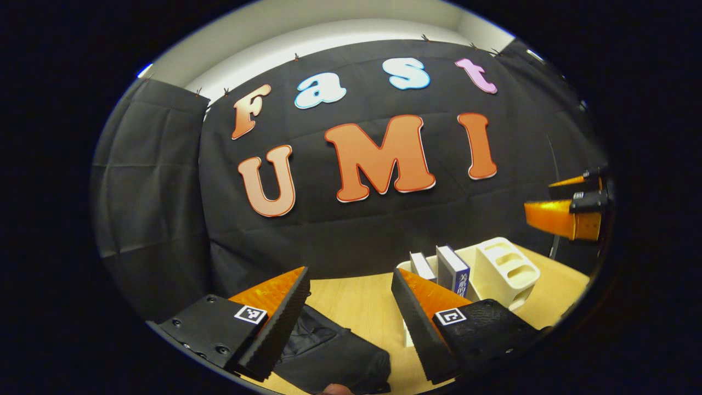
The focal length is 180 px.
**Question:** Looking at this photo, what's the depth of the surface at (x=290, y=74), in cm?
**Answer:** The depth of the surface at (x=290, y=74) is 62 cm.

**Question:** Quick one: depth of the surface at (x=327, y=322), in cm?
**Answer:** Measured from the camera, the surface at (x=327, y=322) is 41 cm away.

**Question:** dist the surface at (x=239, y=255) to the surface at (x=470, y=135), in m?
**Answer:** The Euclidean distance from the surface at (x=239, y=255) to the surface at (x=470, y=135) measures 1.28 m.

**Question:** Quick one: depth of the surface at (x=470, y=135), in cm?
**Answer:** The surface at (x=470, y=135) lies at roughly 50 cm from the camera.

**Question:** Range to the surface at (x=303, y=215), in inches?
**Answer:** Measured from the camera, the surface at (x=303, y=215) is 29 in away.

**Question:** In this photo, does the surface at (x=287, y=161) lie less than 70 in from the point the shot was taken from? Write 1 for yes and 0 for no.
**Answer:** 1

